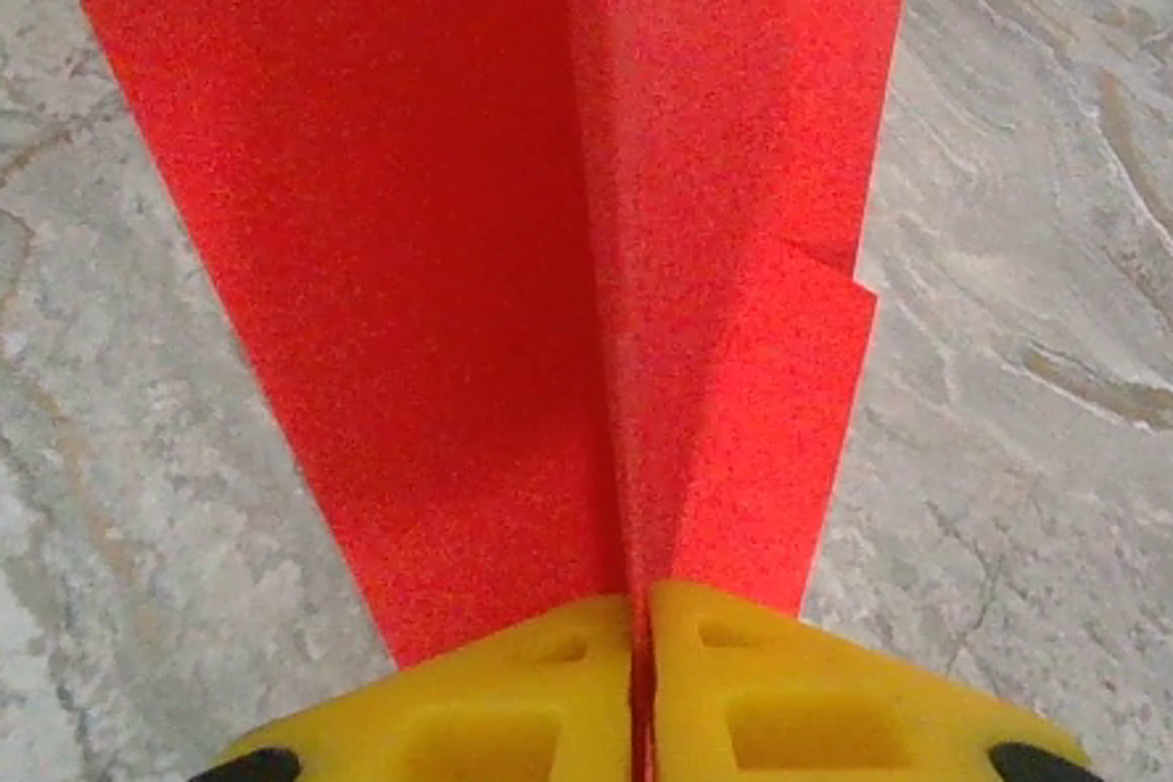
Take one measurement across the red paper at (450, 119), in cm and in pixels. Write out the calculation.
True span ≈ 9.0 cm
Edge pixels: (120, 78), (867, 172)
Span in the image = √((867 - 120)² + (172 - 78)²) = 753 px
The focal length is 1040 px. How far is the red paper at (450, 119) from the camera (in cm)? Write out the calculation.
Depth = focal length · true span / span in the image = 1040 · 9.0 / 753 = 12.4 cm
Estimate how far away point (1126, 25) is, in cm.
15.9
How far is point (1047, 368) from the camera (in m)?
0.132
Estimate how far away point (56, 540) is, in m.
0.096
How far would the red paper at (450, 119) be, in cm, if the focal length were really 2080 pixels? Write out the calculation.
Depth = focal length · true span / span in the image = 2080 · 9.0 / 753 = 24.9 cm
